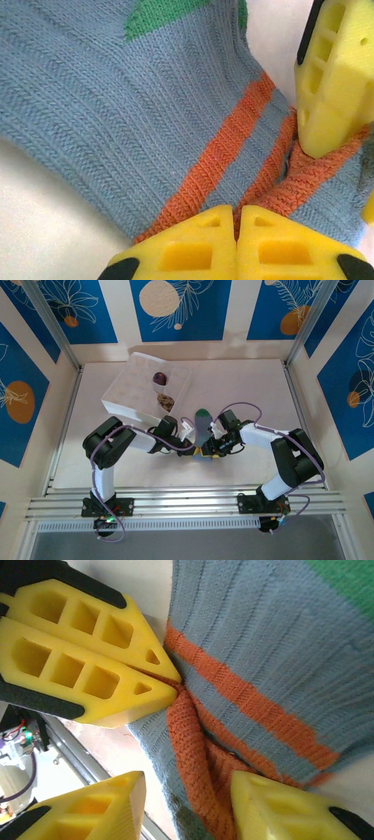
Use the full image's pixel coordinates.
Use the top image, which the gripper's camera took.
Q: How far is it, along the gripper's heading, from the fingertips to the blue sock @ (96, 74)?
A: 1.1 centimeters.
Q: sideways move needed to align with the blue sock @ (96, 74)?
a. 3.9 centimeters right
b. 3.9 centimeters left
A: b.
